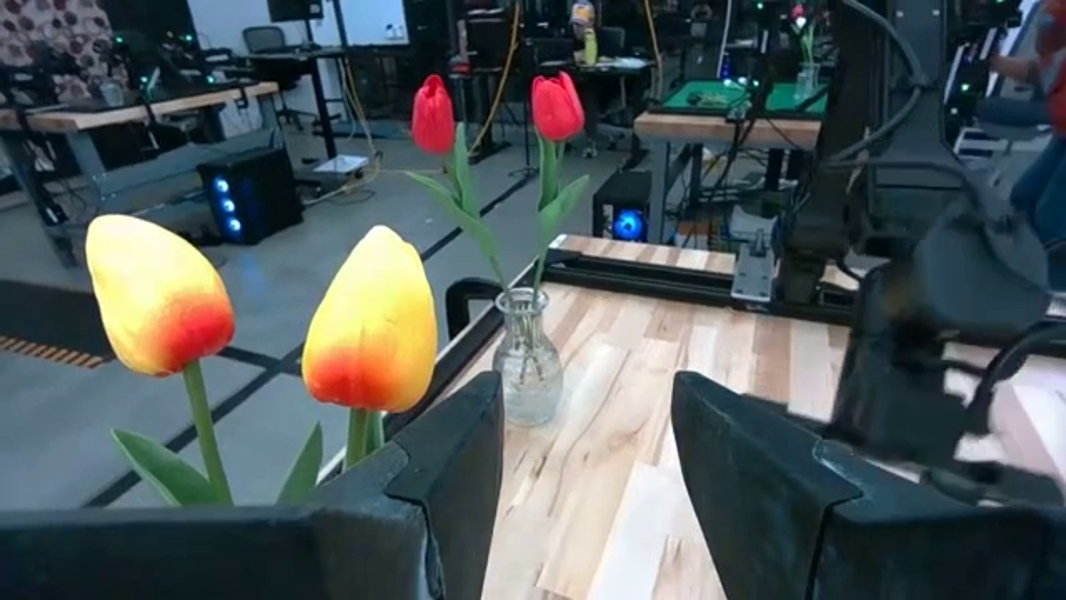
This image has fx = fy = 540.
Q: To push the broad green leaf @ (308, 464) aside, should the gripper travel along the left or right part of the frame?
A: left
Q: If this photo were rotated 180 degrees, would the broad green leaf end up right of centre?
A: yes
